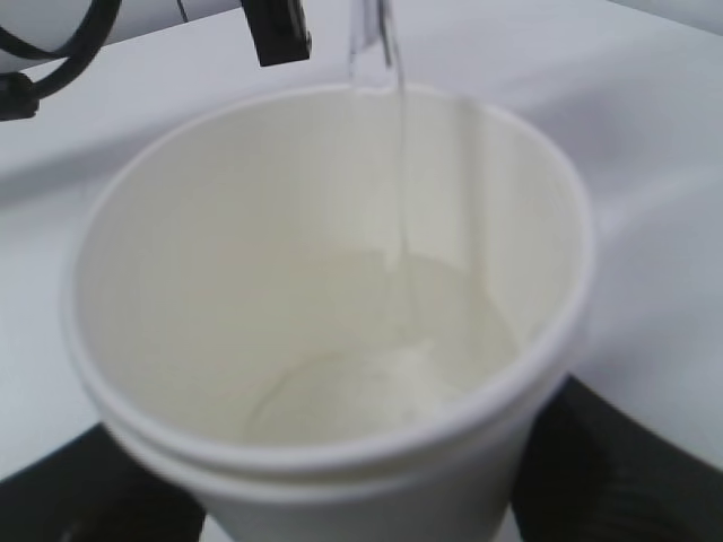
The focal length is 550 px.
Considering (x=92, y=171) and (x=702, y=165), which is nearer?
(x=702, y=165)

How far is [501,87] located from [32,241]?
0.315 metres

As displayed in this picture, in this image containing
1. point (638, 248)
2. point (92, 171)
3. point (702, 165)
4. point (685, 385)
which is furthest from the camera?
point (92, 171)

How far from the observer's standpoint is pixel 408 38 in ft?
1.620

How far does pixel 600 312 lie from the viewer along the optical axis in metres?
0.217

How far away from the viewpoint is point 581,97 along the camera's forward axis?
35.7 cm

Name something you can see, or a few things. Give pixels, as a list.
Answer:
- stream [398,169]
- cup [329,294]

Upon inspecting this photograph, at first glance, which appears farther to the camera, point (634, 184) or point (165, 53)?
point (165, 53)

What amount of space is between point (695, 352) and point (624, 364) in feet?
0.082

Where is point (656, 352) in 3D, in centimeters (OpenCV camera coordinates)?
(10.4, 3.6, 19.9)

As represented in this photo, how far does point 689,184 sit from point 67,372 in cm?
29.7

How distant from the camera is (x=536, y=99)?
0.364 meters

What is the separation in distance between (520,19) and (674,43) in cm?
13.5

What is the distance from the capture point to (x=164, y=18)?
27.08 inches

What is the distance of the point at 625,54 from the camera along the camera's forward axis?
394mm

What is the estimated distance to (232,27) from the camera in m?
0.613

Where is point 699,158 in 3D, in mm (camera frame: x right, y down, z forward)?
(171, -47, 285)

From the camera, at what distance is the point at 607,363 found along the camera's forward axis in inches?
7.82
